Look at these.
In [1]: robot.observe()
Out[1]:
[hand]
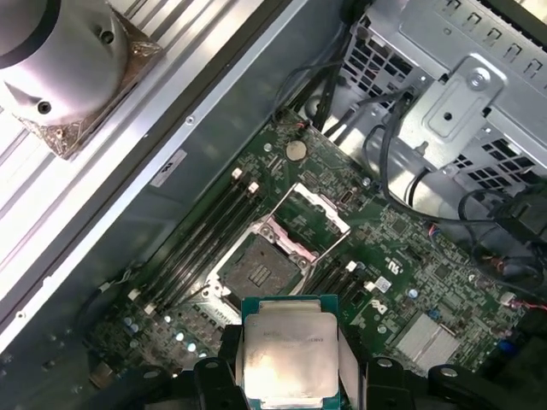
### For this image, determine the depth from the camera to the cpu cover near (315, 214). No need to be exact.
~33 centimetres.

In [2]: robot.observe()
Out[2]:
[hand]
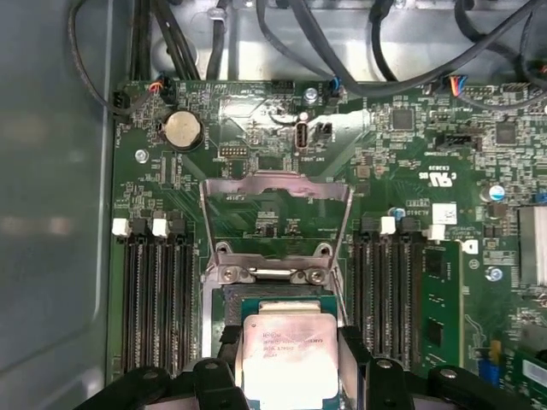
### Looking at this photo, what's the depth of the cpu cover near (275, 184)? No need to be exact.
~19 centimetres.

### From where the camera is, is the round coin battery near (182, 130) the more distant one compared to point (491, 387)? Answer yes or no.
Yes.

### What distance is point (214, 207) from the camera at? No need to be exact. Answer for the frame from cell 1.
~33 centimetres.

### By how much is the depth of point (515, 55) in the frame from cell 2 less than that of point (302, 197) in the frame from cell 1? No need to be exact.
14 centimetres.

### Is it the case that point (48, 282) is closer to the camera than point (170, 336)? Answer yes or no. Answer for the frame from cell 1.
Yes.

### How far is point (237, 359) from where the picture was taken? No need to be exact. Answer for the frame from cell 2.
~13 centimetres.

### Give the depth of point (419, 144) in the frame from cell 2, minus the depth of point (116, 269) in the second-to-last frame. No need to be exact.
-10 centimetres.

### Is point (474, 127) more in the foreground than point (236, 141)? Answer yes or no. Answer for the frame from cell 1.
Yes.

